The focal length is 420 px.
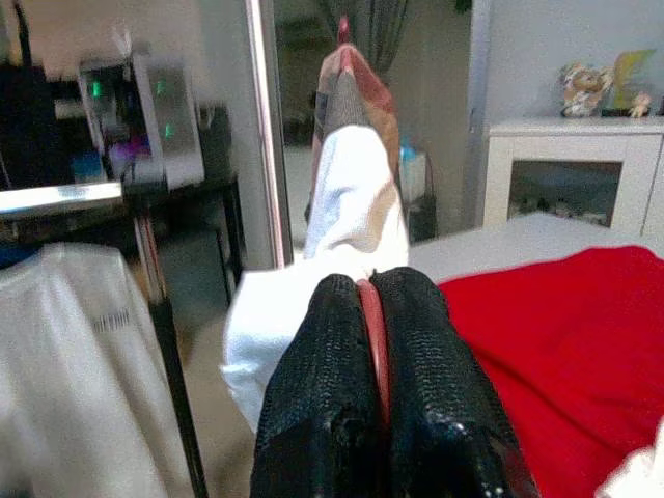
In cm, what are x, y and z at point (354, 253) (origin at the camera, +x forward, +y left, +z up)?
(14.9, -0.8, -0.3)

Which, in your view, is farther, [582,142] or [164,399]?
[582,142]

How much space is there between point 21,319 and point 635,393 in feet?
2.373

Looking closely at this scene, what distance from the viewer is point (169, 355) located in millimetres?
636

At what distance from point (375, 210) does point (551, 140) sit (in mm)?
1050

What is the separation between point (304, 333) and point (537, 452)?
13.33 inches

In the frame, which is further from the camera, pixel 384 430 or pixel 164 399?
pixel 164 399

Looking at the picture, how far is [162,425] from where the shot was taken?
0.712 metres

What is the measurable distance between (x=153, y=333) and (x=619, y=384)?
27.34 inches

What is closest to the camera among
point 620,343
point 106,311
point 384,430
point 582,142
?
point 384,430

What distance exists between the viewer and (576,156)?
101.1cm

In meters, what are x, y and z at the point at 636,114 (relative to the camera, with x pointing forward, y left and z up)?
(1.133, -0.832, 0.355)

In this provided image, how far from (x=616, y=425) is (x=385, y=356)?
0.395 m

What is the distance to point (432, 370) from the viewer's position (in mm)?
61

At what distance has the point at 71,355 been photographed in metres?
0.597

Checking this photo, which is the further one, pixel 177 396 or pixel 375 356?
pixel 177 396

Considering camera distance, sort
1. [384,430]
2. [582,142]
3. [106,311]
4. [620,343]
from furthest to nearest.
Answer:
[582,142]
[106,311]
[620,343]
[384,430]

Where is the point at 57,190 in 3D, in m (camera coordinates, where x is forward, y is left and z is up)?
(0.521, 0.347, 0.068)

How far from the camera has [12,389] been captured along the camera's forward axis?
21.22 inches

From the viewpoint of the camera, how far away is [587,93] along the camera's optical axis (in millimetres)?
1228

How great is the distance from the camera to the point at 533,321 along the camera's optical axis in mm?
514

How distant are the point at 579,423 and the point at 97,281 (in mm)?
661

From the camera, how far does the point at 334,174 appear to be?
6.36 inches
